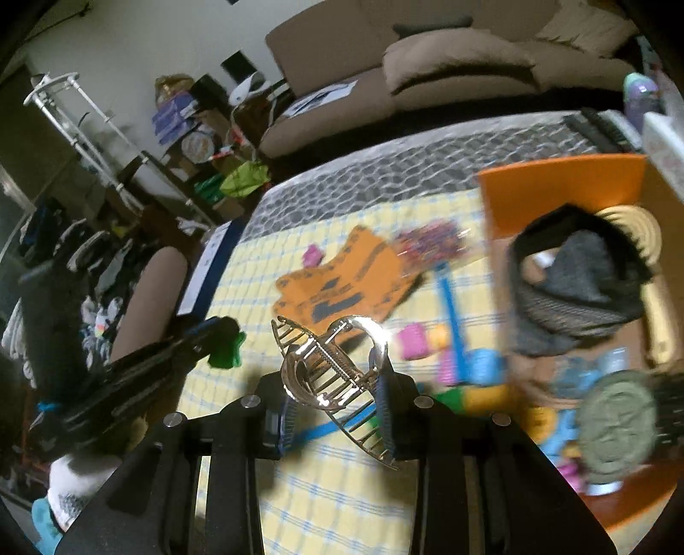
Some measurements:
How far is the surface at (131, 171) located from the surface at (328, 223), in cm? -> 118.8 cm
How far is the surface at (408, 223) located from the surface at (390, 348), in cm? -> 17.0 cm
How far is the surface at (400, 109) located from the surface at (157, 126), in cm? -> 155.7 cm
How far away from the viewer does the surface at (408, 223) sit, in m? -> 0.334 m
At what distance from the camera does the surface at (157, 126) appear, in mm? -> 1228 mm
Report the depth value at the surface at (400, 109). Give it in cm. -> 76.7 cm
